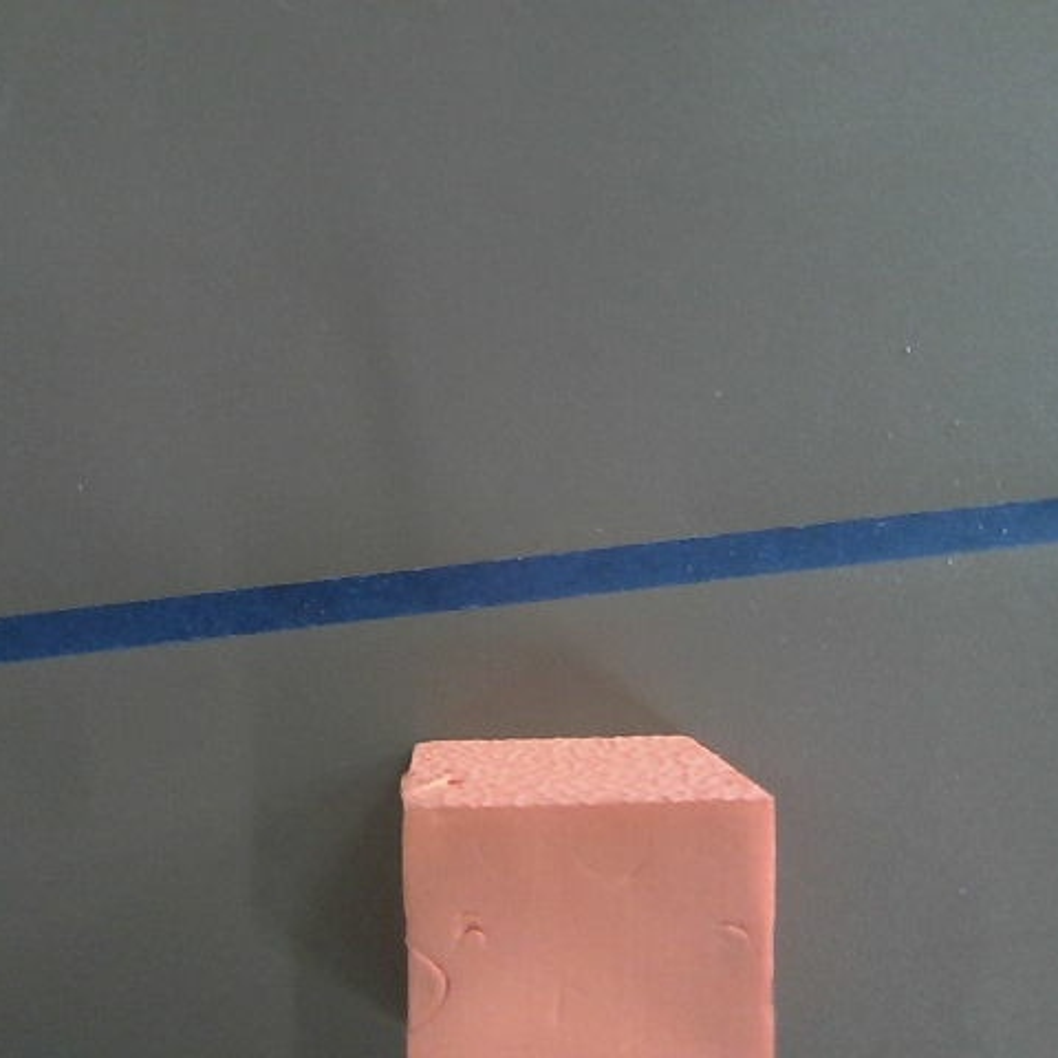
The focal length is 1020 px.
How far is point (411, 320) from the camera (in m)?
0.222
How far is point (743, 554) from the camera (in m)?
0.222
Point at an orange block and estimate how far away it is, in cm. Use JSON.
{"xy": [594, 876], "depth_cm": 15.9}
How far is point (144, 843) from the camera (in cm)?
21.7
